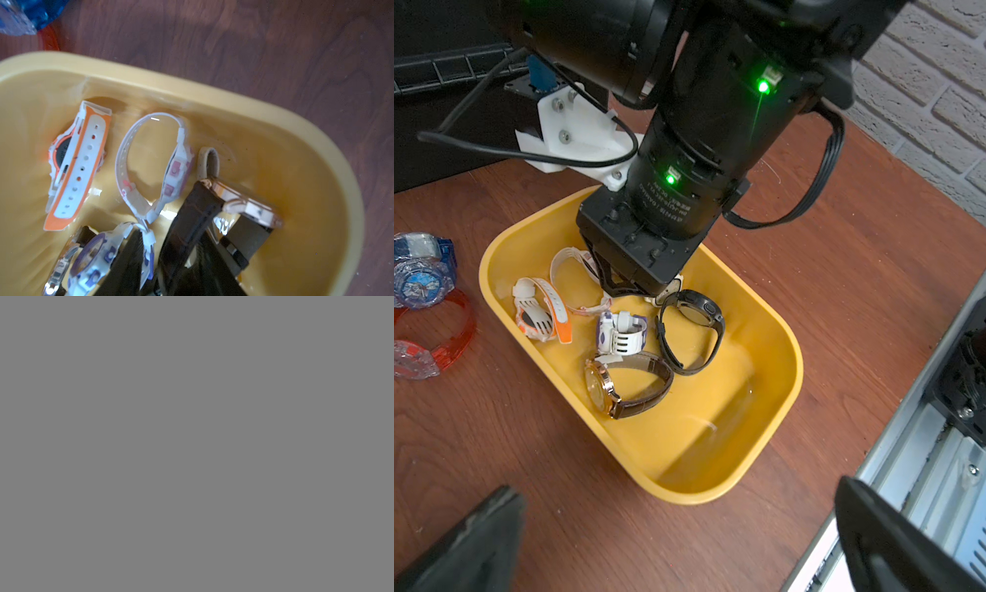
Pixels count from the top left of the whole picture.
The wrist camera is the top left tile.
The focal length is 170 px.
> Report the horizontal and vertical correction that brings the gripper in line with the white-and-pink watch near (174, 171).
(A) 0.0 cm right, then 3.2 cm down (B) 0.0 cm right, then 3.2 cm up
B
